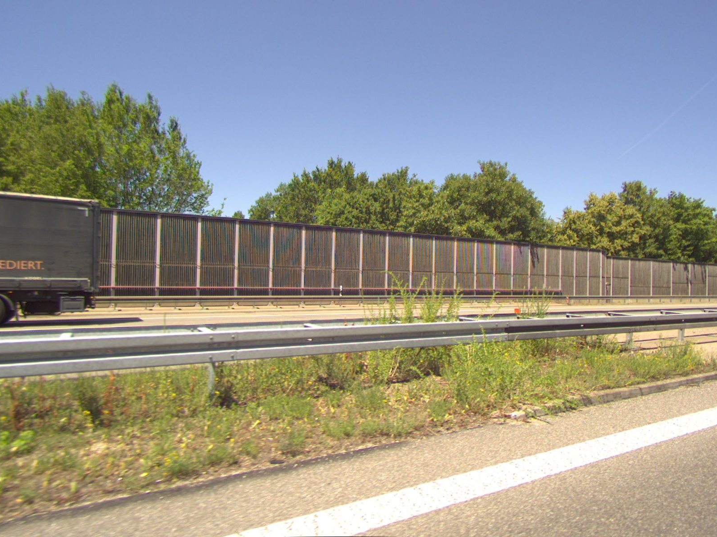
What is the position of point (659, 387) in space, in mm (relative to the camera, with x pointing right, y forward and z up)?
(3971, 5934, -1515)

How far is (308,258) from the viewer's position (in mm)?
26388

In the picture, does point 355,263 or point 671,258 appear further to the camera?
point 671,258

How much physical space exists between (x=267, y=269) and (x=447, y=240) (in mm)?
13739

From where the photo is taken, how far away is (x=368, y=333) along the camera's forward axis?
541 centimetres

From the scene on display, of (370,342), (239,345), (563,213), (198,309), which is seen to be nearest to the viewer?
(239,345)

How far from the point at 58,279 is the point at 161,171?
1340 centimetres

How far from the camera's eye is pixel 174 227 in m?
22.5

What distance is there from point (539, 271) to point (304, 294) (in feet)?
72.5

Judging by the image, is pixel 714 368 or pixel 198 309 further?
pixel 198 309

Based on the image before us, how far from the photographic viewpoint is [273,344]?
187 inches

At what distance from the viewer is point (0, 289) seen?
13296mm

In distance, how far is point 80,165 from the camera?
21891 mm

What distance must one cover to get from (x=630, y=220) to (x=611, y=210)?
10.3ft

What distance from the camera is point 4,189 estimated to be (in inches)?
773

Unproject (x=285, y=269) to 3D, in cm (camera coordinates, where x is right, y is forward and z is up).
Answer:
(-429, 2563, -6)

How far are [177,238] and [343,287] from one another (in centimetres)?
1023

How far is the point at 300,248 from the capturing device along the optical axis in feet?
85.9

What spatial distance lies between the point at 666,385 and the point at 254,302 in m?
21.2

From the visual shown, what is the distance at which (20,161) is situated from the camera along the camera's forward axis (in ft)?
68.5

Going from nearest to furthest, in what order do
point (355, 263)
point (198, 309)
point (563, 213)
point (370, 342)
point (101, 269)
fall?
point (370, 342)
point (101, 269)
point (198, 309)
point (355, 263)
point (563, 213)

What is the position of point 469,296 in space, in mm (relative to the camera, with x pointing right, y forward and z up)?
(7803, 31392, -1889)

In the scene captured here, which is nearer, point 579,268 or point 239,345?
point 239,345
